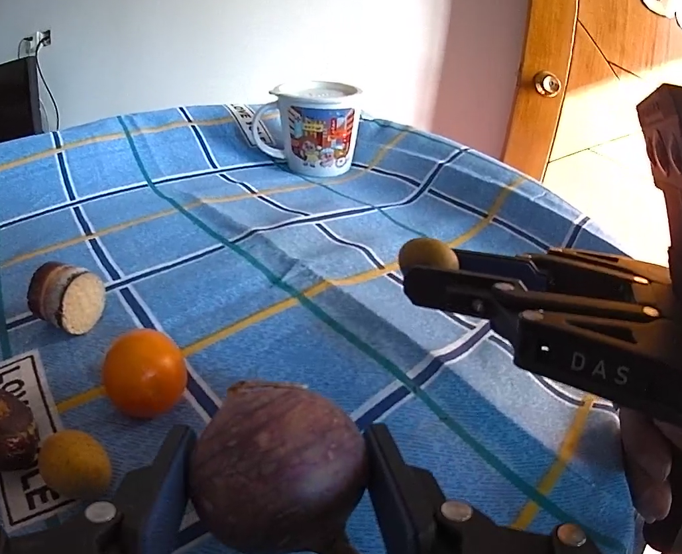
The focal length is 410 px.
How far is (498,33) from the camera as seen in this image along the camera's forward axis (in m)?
0.852

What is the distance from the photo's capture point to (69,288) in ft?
0.527

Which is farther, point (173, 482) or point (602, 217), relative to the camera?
point (602, 217)

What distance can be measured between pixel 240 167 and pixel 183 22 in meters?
1.015

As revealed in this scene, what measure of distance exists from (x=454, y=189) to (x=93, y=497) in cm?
39.2

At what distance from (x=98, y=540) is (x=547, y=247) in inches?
14.59

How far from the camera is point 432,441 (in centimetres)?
15.4

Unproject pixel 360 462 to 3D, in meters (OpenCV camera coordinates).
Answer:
(0.006, 0.047, 0.096)

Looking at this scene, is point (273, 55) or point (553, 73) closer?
point (553, 73)

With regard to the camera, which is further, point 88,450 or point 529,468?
point 529,468

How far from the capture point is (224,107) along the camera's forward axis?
47.0 cm

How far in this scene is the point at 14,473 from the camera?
10.2cm

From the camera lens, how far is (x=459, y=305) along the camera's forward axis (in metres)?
0.163

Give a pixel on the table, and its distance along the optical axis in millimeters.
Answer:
(356,249), 285 millimeters

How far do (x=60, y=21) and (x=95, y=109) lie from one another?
443 mm

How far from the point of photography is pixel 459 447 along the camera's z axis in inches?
6.06

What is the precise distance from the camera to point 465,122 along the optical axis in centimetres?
101.6

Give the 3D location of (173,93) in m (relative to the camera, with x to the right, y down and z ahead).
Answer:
(-0.528, -0.635, 1.182)
